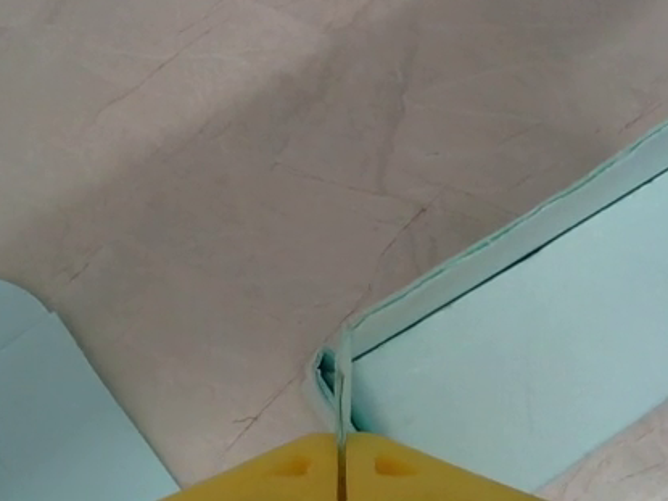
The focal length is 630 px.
the point at (583, 163)-the point at (147, 442) closer to camera: the point at (147, 442)
estimated depth of the point at (330, 166): 239mm
closest between the point at (230, 105) and the point at (82, 474): the point at (82, 474)
distance from camera to the point at (317, 187): 237mm
d(the point at (147, 442), the point at (317, 187)): 107mm
